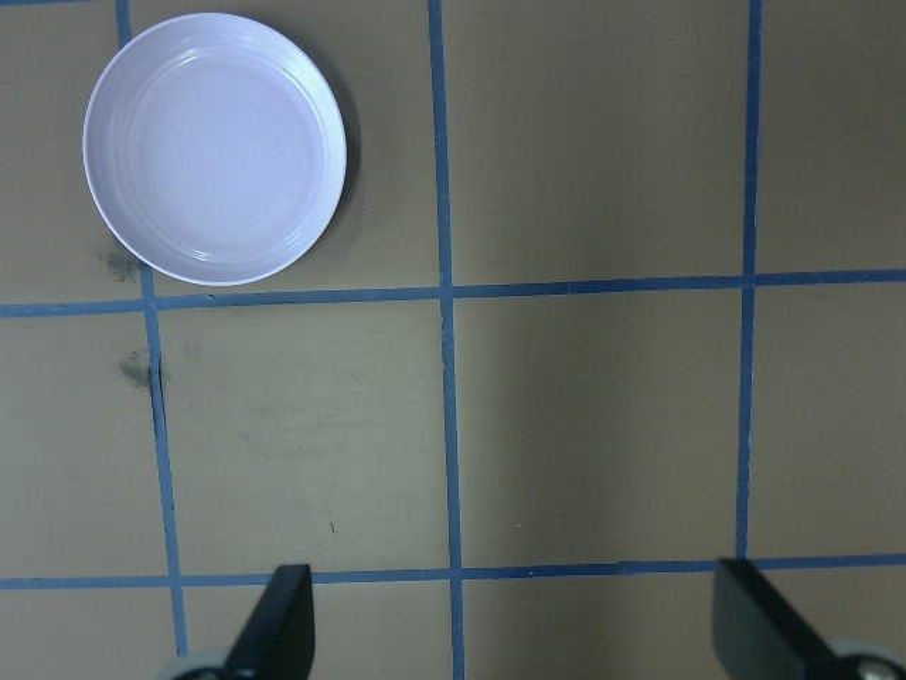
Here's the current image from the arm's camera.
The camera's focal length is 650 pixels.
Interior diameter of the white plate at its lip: 18.9 cm
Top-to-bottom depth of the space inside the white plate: 2.1 cm
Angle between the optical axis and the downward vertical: 8 deg
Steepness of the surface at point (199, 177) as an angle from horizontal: 1 deg
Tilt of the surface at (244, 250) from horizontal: 21 deg
